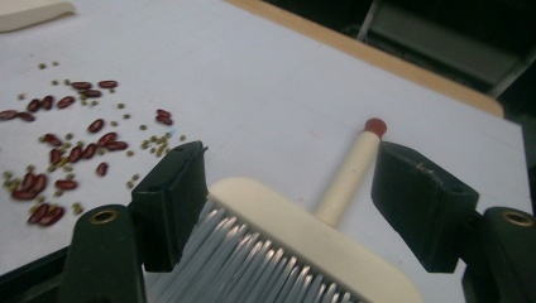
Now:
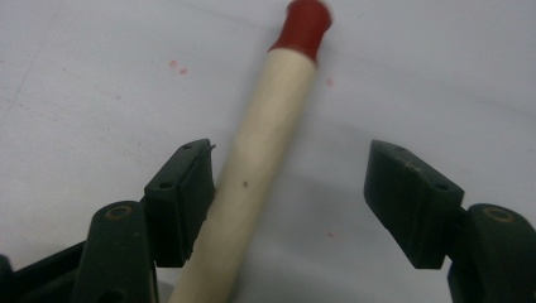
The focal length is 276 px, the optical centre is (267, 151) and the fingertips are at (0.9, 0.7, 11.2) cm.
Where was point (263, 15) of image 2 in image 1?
[352, 124]
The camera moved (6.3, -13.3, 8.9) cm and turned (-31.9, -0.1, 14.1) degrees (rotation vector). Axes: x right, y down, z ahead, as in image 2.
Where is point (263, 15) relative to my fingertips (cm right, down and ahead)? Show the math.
In image 1: (352, 124)
Lens distortion: small
Corrected for the turn = (352, 124) rotated by (31.9, 0.1, -14.1) degrees = (342, -88)
Parallax in y = -88 - 15 = -103 px
Pixels from centre = -88 - 151 = -239 px
Depth = (focal length * move down - pixels from centre * move ahead) / parallax = (276 * (-13.3) - (-239) * 8.9) / (-103) = (-3670.8 - (-2127.1)) / (-103) = -1543.7 / (-103) = 15.0 cm
Right of the camera = (x - centre x) * depth / focal length = (263 - 267) * 15.0 / 276 = -0.2 cm
Down from the camera = (y - centre y) * depth / focal length = (15 - 151) * 15.0 / 276 = -7.4 cm
Offset = (right, down, depth) - fingertips = (-0.2, -7.4, 15.0) - (0.9, 0.7, 11.2) = (-1.1, -8.1, 3.8) cm
Between the fingers? no
